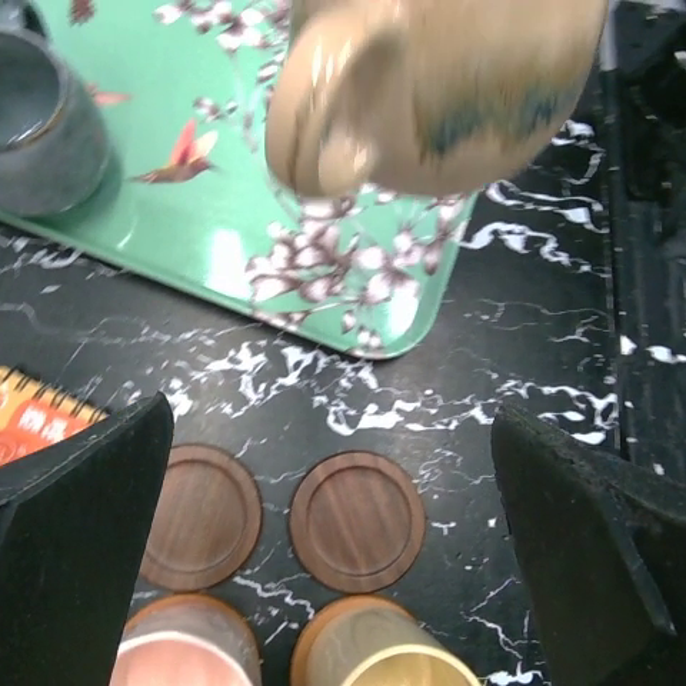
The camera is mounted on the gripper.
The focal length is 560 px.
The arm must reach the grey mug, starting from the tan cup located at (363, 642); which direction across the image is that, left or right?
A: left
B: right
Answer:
A
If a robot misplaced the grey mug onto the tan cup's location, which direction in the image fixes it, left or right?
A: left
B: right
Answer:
A
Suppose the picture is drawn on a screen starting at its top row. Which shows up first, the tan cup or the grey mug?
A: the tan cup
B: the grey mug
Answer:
B
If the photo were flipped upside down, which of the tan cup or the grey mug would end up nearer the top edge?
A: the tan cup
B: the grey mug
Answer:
A
